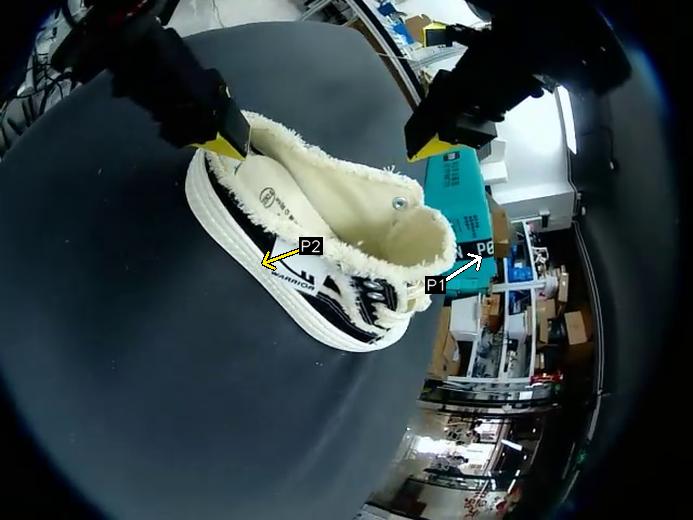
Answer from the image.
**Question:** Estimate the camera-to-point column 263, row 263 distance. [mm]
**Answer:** 134

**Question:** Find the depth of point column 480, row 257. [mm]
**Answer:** 435

